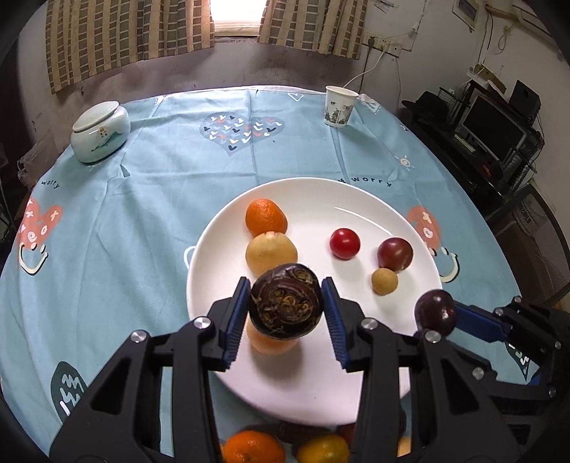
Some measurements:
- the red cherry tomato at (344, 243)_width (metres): 0.03
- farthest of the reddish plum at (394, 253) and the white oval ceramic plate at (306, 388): reddish plum
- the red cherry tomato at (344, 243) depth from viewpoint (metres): 0.22
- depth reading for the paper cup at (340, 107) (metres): 0.40
